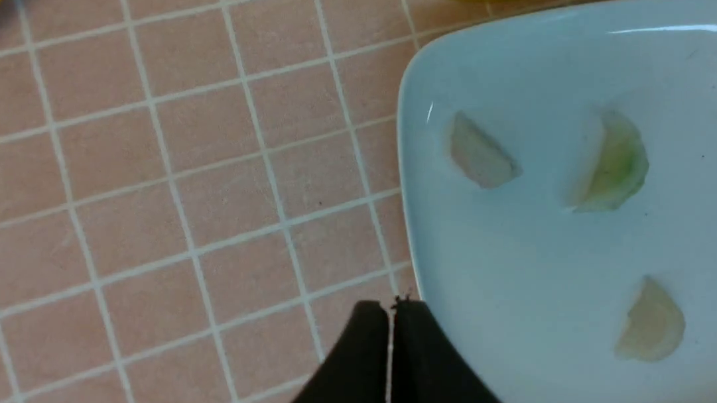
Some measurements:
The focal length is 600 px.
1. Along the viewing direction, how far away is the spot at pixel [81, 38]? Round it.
The spot at pixel [81, 38] sits about 12 inches away.
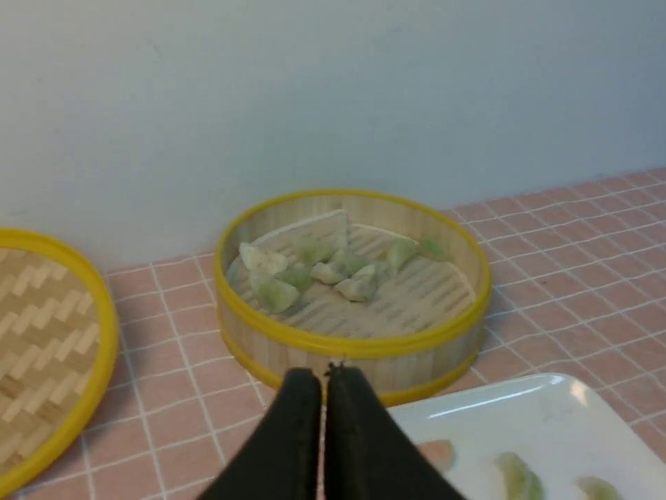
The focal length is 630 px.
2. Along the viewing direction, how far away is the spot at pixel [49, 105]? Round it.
The spot at pixel [49, 105] sits about 22 inches away.
